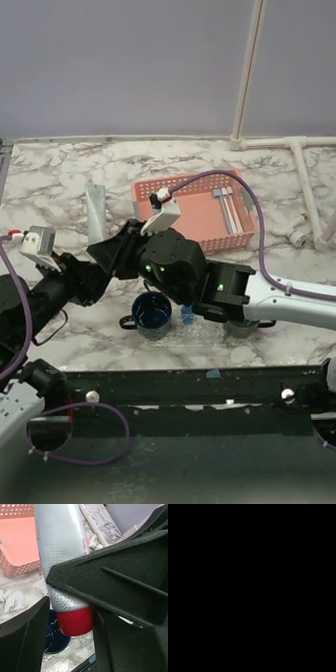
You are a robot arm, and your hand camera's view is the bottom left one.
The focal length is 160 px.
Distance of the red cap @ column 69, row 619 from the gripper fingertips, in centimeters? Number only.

4.1

